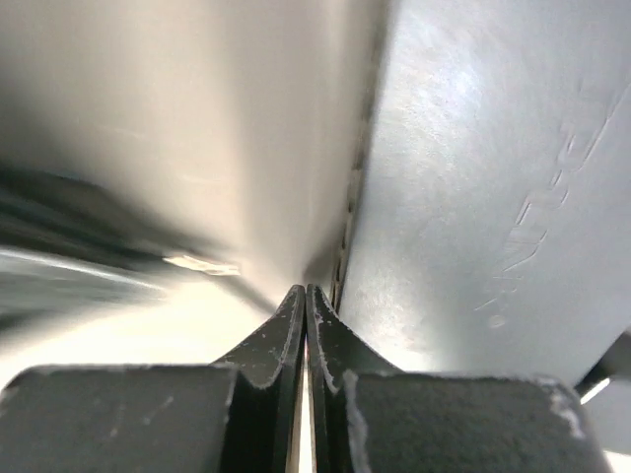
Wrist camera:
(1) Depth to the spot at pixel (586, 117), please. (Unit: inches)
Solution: The camera is 4.4 inches from the spot at pixel (586, 117).
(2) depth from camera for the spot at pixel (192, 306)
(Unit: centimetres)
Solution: Somewhere near 16.2 centimetres.
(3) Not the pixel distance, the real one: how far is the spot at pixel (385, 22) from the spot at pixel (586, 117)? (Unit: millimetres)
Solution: ~67 millimetres
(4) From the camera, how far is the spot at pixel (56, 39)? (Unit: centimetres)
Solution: 10.2 centimetres from the camera.
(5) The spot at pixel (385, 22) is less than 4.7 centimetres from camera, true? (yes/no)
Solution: no
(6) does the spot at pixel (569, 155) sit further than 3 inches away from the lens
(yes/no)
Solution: yes
